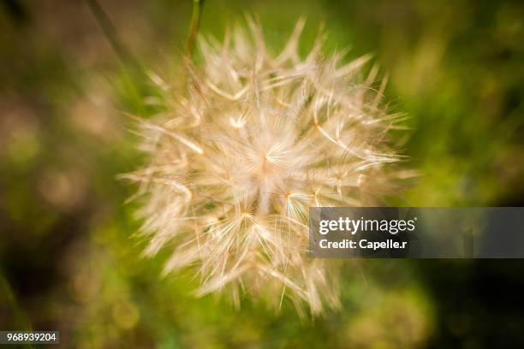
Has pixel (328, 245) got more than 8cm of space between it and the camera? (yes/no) yes
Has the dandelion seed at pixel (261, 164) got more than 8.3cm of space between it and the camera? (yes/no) yes
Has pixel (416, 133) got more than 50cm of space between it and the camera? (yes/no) no
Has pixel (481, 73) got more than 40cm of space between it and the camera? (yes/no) no
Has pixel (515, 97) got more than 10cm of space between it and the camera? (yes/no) yes
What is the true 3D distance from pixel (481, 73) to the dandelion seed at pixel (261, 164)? Just about 3.4in.
